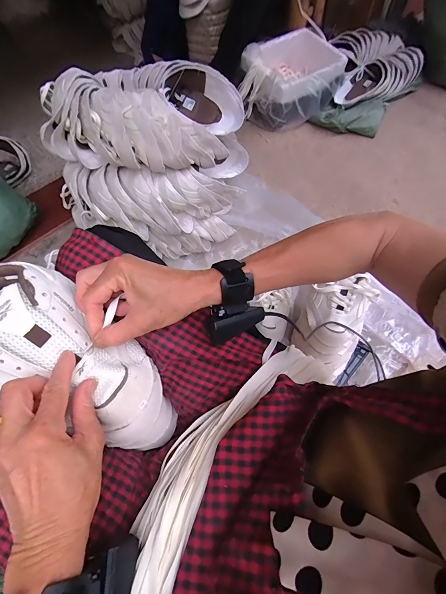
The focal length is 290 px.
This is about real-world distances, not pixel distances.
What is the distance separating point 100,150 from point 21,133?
0.833 metres

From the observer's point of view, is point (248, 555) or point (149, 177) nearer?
point (248, 555)

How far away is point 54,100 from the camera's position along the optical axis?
0.660 meters

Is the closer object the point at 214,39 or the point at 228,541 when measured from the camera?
the point at 228,541

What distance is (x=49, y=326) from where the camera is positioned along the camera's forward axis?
0.945 feet

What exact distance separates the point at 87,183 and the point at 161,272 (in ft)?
1.718

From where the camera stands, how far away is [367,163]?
1098 mm

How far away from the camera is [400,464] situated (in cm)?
18.0

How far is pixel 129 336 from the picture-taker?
28.4 cm

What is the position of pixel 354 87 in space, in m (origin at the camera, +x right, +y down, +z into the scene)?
(0.533, -0.850, 1.188)

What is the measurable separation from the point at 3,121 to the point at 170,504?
1.578m

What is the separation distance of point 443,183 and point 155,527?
1351 mm

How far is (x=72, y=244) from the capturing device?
35.4 centimetres

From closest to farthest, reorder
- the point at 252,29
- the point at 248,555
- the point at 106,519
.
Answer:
the point at 248,555, the point at 106,519, the point at 252,29

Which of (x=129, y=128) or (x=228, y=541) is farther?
(x=129, y=128)

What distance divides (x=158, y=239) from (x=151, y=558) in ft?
2.278

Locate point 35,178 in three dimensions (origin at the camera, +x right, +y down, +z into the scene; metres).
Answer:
(-0.650, -0.410, 1.018)

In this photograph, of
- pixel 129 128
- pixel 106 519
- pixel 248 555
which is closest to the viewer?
pixel 248 555

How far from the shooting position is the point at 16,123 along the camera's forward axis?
120.6 cm

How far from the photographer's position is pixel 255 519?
0.213 metres

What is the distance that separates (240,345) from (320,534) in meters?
0.203

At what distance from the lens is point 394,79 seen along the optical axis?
113.9cm

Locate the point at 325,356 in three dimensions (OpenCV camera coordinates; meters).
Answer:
(0.232, 0.134, 0.662)
